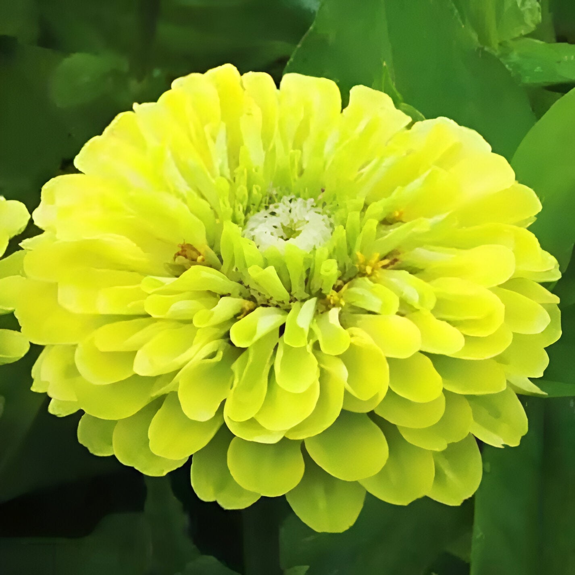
> What depth does the camera see the point at x=129, y=248 at?
0.156 m.
> What is the direct line distance between the lime green petal at x=194, y=283 and the white center florets at x=290, y=225?
0.024 m.
> What is the true 3D distance from the zinnia flower at x=290, y=294 to the point at x=129, y=248?
0.029 m.
> For the point at x=54, y=1 and the zinnia flower at x=290, y=294, which is farther from the camera?
The point at x=54, y=1.
> Guess how far the white center florets is from the lens.
0.168 m.
> Give the depth of the lime green petal at x=194, y=283 relative to the camera.
0.154 m.
